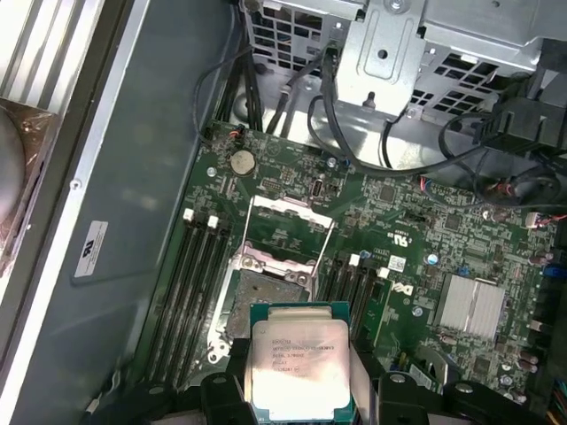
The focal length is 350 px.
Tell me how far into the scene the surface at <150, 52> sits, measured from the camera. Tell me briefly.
About 171mm.

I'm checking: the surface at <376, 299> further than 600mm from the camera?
No

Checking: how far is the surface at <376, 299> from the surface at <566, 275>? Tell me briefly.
Somewhere around 156mm.

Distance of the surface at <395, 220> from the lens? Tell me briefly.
Somewhere near 290mm.

